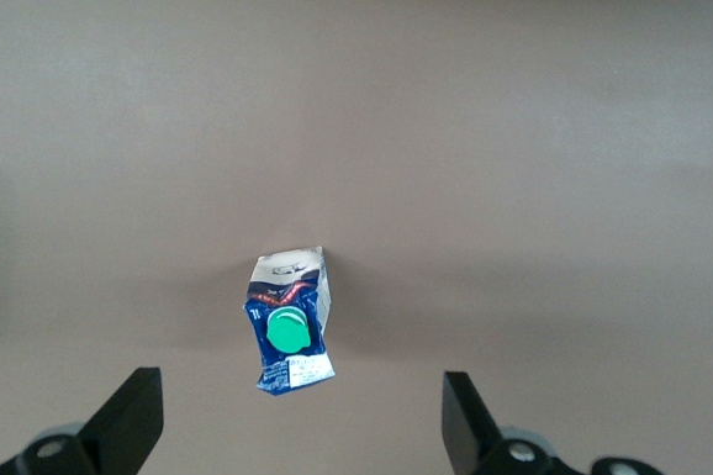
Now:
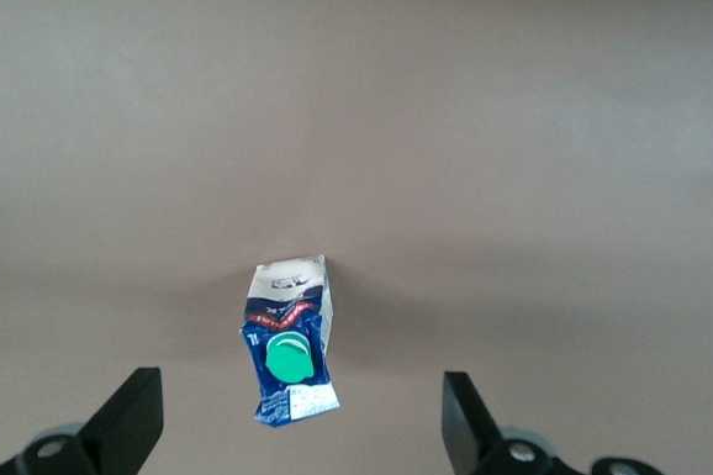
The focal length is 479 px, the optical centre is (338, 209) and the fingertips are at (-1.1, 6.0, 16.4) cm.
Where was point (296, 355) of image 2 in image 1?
[294, 326]
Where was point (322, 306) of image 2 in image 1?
[319, 287]
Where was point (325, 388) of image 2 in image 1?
[321, 357]
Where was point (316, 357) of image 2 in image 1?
[312, 328]
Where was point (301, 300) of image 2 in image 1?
[299, 281]
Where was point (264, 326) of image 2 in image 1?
[265, 302]
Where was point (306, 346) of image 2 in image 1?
[303, 318]
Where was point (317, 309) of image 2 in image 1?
[313, 287]
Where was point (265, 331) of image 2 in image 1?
[266, 306]
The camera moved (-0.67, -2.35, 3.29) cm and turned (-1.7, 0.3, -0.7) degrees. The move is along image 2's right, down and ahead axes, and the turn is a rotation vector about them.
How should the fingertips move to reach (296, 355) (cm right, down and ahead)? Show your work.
Same point in image 1: (294, 326)
Lens distortion: small
With the camera's turn undone = (294, 326) rotated by (1.7, -0.3, 0.7) degrees = (290, 311)
Parallax in y = 311 - 355 = -44 px
Pixels from centre = 311 - 209 = 102 px
Depth = (focal length × move down - pixels from centre × move ahead) / parallax = (479 × (-2.35) - 102 × 3.29) / (-44) = (-1125.65 - 335.58) / (-44) = -1461.23 / (-44) = 33.2 cm
Right of the camera = (x - centre x) × depth / focal length = (296 - 338) × 33.2 / 479 = -2.9 cm
Down from the camera = (y - centre y) × depth / focal length = (355 - 209) × 33.2 / 479 = 10.1 cm
Offset = (right, down, depth) - fingertips = (-2.9, 10.1, 33.2) - (-1.1, 6.0, 16.4) = (-1.8, 4.1, 16.8) cm
Between the fingers? no
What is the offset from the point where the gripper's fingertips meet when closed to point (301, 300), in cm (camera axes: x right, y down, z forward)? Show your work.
Same point in image 1: (299, 281)
Lens distortion: small
With the camera's turn undone = (299, 281) rotated by (1.7, -0.3, 0.7) degrees = (296, 266)
Parallax in y = 266 - 300 = -34 px
Pixels from centre = 266 - 209 = 57 px
Depth = (focal length × move down - pixels from centre × move ahead) / parallax = (479 × (-2.35) - 57 × 3.29) / (-34) = (-1125.65 - 187.53) / (-34) = -1313.18 / (-34) = 38.6 cm
Right of the camera = (x - centre x) × depth / focal length = (301 - 338) × 38.6 / 479 = -3.0 cm
Down from the camera = (y - centre y) × depth / focal length = (300 - 209) × 38.6 / 479 = 7.3 cm
Offset = (right, down, depth) - fingertips = (-3.0, 7.3, 38.6) - (-1.1, 6.0, 16.4) = (-1.9, 1.3, 22.2) cm
Between the fingers? no
